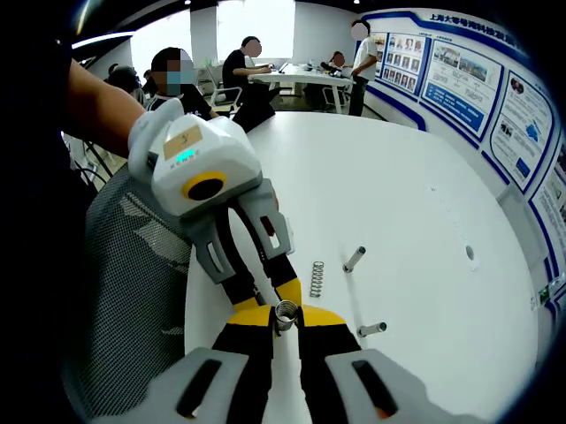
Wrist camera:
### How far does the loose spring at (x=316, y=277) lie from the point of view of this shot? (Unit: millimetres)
256 millimetres

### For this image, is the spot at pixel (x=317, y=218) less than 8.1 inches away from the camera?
no

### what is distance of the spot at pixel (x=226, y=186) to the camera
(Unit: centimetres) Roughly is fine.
12 centimetres

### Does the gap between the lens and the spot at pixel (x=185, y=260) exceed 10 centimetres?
yes

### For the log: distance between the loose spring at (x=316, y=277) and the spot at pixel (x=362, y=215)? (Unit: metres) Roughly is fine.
0.16 metres

